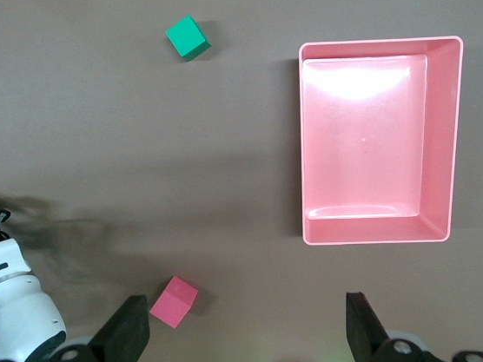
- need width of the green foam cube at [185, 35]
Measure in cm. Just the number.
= 4.9
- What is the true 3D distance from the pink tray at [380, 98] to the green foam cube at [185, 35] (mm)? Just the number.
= 354
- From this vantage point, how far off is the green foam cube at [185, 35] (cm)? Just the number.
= 54.7
